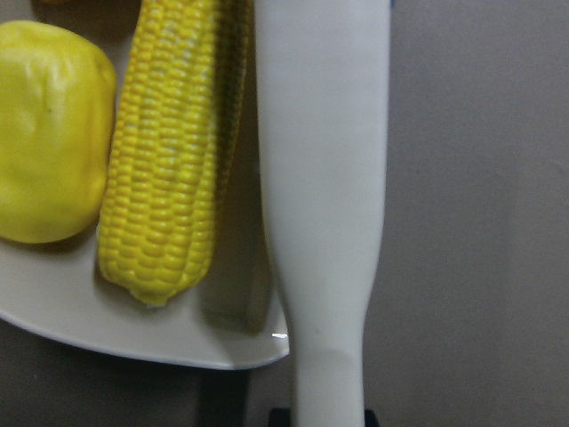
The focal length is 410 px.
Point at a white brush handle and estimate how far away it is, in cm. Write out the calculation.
Position in the image: (323, 49)
Edge pixels: (263, 213), (382, 213)
Span in the image = 382 - 263 = 119 px
Real span: about 3.7 cm
Distance = focal length * real span / span in the image = 410 * 3.7 / 119 = 12.7 cm
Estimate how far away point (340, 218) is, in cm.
12.5
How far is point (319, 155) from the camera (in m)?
0.123
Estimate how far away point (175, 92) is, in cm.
16.8
